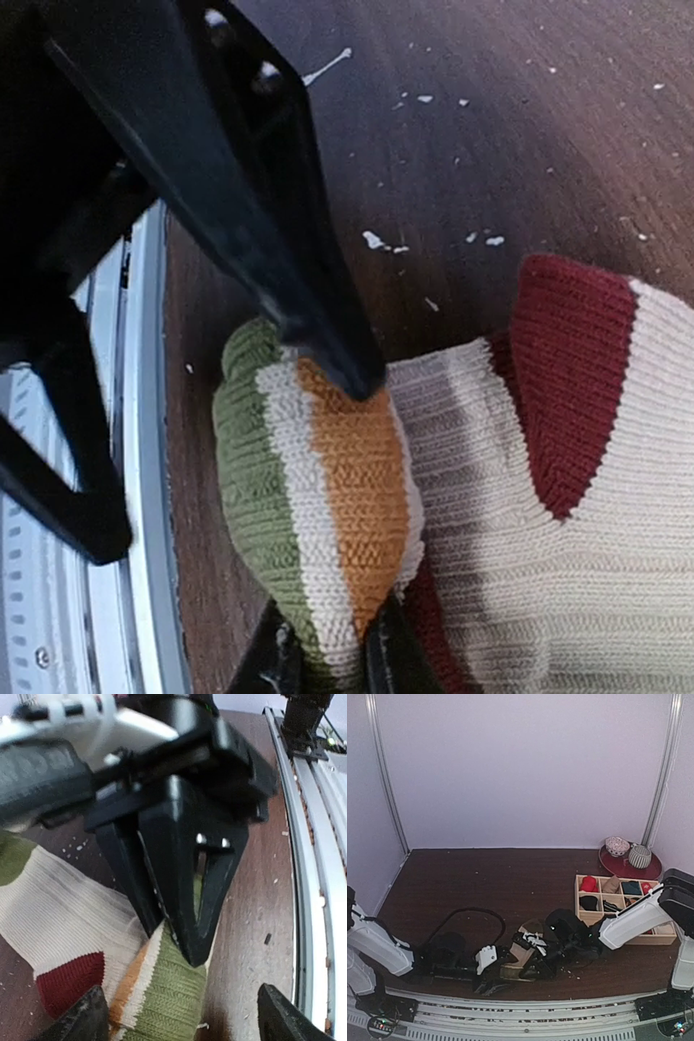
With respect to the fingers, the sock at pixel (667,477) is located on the right.
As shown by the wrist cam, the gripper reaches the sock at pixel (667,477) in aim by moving up.
